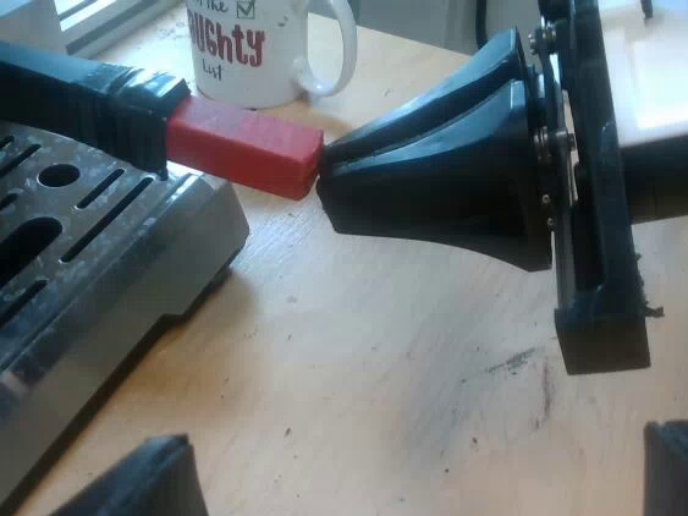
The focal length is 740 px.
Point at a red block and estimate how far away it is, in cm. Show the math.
Position in the image: (245, 147)
Edge pixels: (166, 130), (318, 164)
Apparent span = √((318 - 166)² + (164 - 130)²) = 156 px
True span ≈ 4.7 cm
Distance from the camera = focal length × true span / apparent span = 740 × 4.7 / 156 = 22.3 cm
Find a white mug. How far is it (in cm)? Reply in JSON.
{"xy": [263, 49], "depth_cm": 48.8}
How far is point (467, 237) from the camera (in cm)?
21.3
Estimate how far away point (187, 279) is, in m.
0.355
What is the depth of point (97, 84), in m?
0.226
